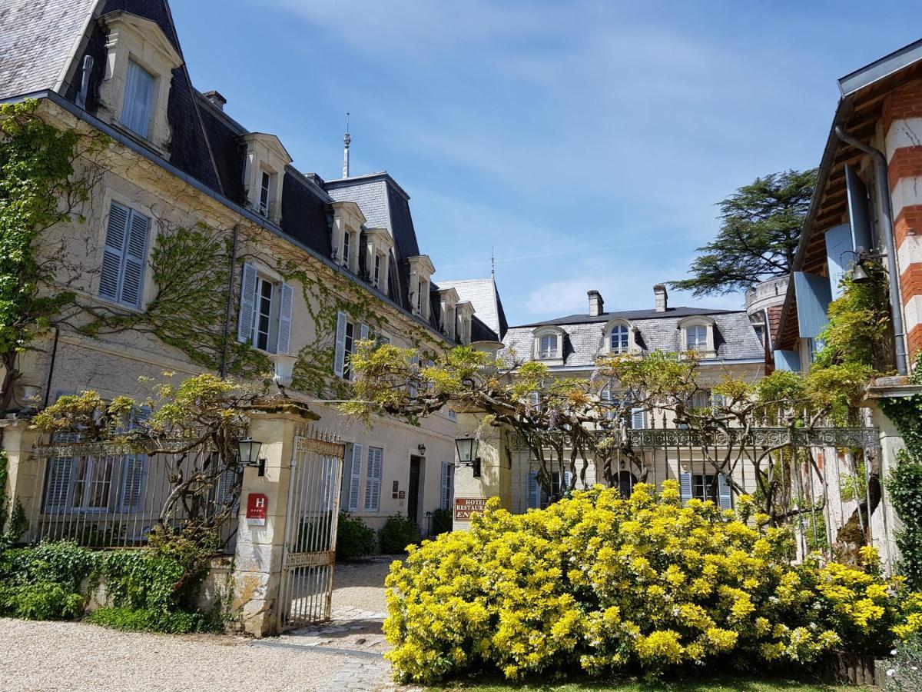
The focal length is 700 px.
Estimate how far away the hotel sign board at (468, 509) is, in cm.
846.9
